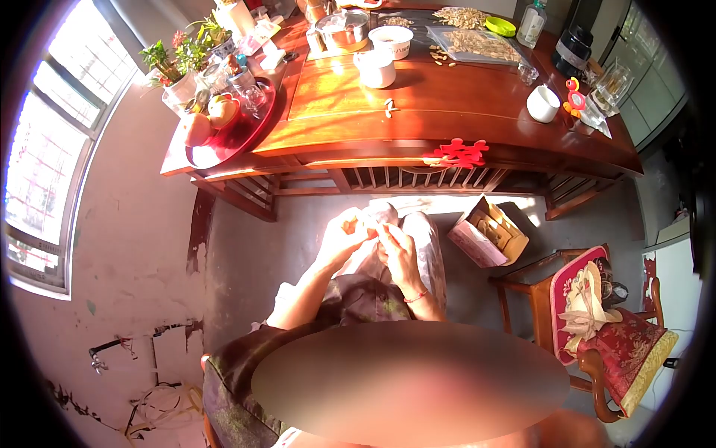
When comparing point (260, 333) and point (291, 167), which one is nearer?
point (260, 333)

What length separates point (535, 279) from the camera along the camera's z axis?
36.97 inches

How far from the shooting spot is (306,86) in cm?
51.7

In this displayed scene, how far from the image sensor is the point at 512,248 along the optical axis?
793 millimetres

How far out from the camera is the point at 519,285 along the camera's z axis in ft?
2.23

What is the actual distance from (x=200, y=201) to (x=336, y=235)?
1202 millimetres

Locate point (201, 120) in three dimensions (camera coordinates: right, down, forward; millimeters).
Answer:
(-384, -245, 423)

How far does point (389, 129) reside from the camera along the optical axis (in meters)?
0.45

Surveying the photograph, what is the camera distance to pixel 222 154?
497 mm

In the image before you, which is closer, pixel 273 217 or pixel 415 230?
pixel 415 230

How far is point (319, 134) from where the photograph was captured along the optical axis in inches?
18.45

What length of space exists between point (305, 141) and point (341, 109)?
0.11m

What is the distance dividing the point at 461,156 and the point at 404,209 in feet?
2.12

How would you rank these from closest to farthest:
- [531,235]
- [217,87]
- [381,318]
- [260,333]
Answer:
[260,333]
[381,318]
[217,87]
[531,235]

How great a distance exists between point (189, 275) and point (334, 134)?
1195mm

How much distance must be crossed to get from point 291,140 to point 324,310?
0.37 m

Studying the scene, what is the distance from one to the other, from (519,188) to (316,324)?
4.307 feet

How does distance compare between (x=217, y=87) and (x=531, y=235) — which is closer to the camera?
(x=217, y=87)

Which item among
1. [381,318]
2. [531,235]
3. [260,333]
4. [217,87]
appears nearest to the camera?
[260,333]

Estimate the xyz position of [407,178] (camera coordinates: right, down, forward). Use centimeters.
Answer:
(22.3, -19.6, 102.1)

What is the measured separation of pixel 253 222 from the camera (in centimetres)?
122.6

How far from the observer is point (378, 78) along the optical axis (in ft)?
1.51

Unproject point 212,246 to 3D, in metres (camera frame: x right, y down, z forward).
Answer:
(-0.915, 0.159, 1.217)
